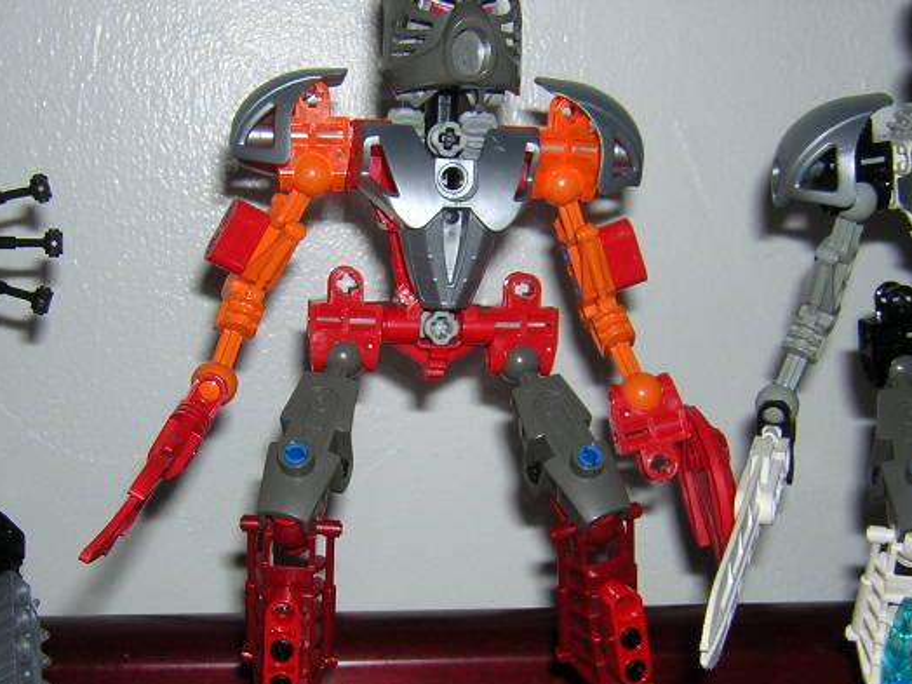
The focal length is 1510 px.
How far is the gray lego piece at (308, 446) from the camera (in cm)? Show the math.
Edge pixels: (344, 344), (301, 525)
True span ≈ 4.2 cm
Span in pixels = √((344 - 301)² + (525 - 344)²) = 186 px
Distance = focal length · true span / span in pixels = 1510 · 4.2 / 186 = 34.1 cm
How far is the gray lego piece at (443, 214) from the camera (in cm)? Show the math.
Edge pixels: (424, 134), (424, 308)
True span ≈ 3.9 cm
Span in pixels = 308 - 134 = 174 px
Distance = focal length · true span / span in pixels = 1510 · 3.9 / 174 = 33.8 cm
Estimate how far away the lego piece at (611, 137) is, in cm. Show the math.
Edge pixels: (552, 77), (618, 196)
True span ≈ 3.1 cm
Span in pixels = √((618 - 552)² + (196 - 77)²) = 136 px
Distance = focal length · true span / span in pixels = 1510 · 3.1 / 136 = 34.4 cm
